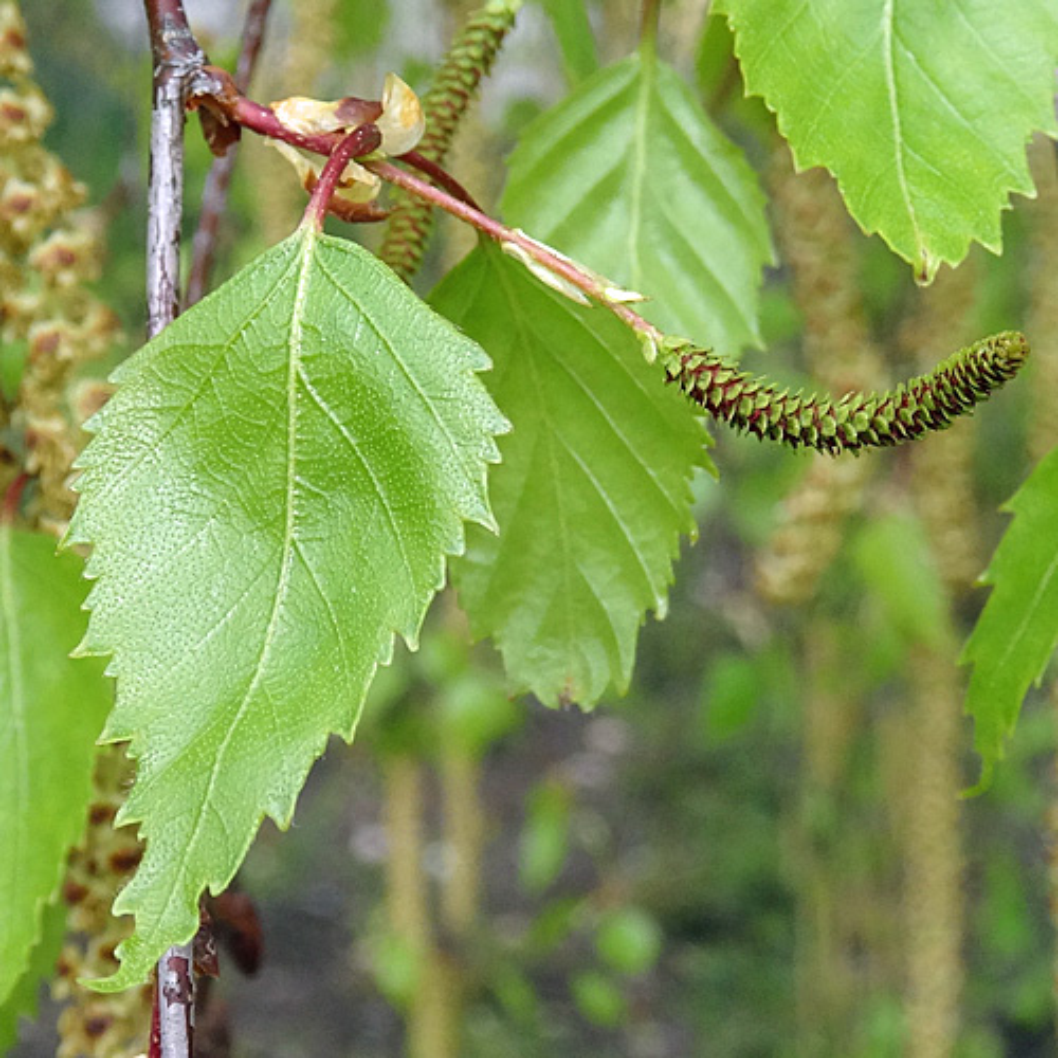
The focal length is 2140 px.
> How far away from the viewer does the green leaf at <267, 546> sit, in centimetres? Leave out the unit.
13.8
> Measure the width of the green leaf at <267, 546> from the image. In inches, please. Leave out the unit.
0.9
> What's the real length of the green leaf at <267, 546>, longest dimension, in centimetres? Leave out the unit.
5.0
